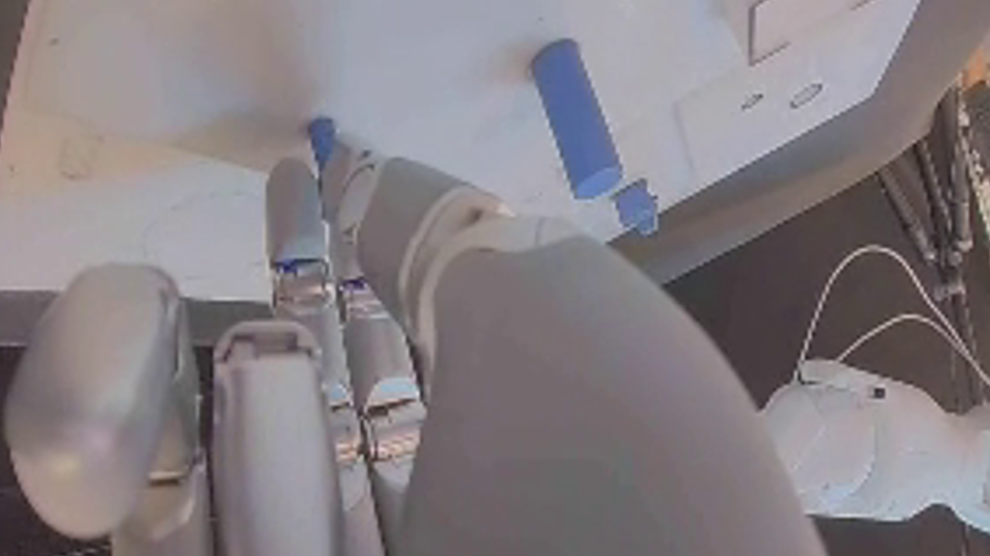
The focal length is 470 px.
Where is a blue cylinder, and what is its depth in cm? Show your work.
Location: (582, 138)
Opposite edges: (550, 43), (601, 192)
Span in pixels = √((601 − 550)² + (192 − 43)²) = 157 px
True span ≈ 4.2 cm
Depth = focal length × true span / span in pixels = 470 × 4.2 / 157 = 12.6 cm
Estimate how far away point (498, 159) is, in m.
0.212
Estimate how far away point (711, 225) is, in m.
0.498
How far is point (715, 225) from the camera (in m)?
0.504
